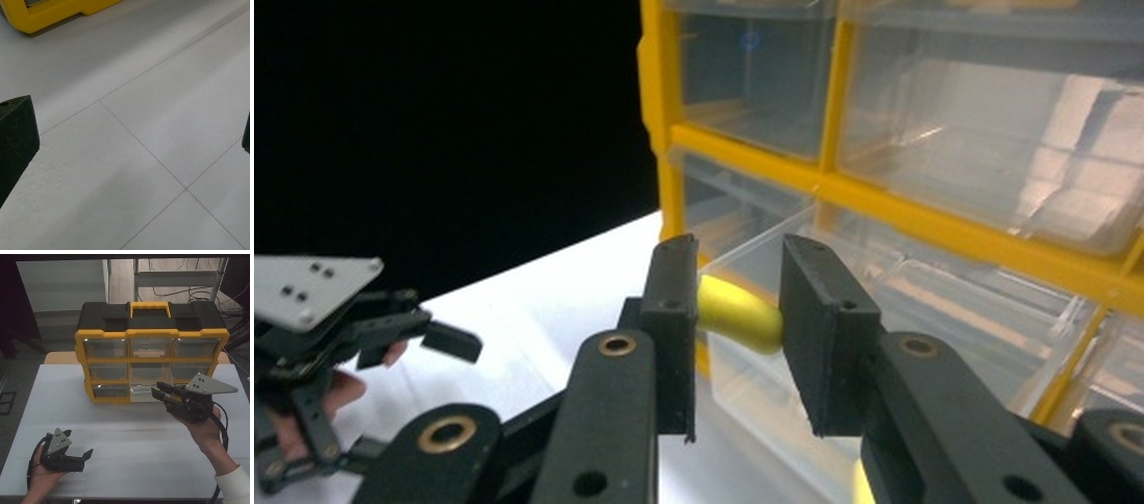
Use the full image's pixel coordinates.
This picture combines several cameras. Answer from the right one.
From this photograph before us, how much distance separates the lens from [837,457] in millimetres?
184

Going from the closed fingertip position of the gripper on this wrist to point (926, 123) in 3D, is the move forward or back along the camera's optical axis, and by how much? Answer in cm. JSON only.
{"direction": "forward", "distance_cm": 7.8}

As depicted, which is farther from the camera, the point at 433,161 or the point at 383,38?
the point at 433,161

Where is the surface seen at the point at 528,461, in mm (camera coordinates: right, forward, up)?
(-24, 64, -29)

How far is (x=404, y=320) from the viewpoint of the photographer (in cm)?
32.3

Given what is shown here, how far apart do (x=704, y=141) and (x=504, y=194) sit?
0.822 metres

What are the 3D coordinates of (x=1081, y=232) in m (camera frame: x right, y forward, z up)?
(0.136, 0.161, 0.007)

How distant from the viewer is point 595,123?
3.471 ft

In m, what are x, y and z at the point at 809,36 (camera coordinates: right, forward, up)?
(0.053, 0.215, 0.102)

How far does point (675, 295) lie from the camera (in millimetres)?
79

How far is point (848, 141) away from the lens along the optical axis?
218mm

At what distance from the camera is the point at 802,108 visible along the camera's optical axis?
0.232m

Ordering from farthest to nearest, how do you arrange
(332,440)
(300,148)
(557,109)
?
(557,109)
(300,148)
(332,440)

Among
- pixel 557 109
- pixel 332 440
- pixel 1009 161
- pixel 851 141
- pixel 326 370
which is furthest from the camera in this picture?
pixel 557 109

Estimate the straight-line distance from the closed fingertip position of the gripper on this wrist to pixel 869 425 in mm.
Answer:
48

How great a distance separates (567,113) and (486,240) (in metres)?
0.334

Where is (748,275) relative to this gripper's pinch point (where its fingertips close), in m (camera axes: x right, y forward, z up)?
(0.015, 0.102, -0.005)

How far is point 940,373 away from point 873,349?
0.037ft

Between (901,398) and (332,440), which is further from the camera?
(332,440)

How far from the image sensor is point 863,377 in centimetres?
7.5

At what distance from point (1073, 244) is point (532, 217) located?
103.1 centimetres

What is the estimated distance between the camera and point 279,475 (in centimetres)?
23.1

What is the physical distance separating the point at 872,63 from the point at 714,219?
15.2 cm

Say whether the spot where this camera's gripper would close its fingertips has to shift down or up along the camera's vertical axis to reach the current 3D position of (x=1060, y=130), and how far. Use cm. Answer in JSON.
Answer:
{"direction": "up", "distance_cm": 4.8}

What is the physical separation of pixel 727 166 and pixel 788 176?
0.046 m

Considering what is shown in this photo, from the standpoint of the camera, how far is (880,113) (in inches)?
7.97
